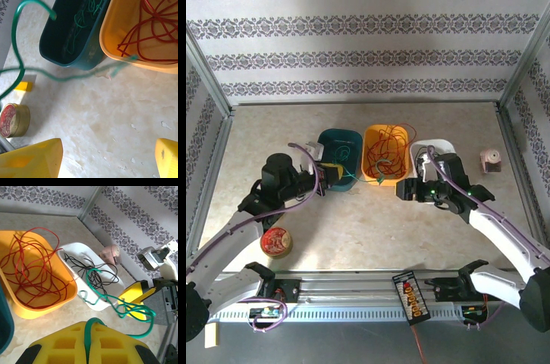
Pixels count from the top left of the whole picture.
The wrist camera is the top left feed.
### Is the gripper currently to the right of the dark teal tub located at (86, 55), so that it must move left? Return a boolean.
true

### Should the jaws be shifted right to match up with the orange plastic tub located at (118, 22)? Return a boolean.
true

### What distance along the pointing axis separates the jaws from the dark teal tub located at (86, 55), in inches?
7.7in

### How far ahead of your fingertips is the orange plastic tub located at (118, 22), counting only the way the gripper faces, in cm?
21.5cm

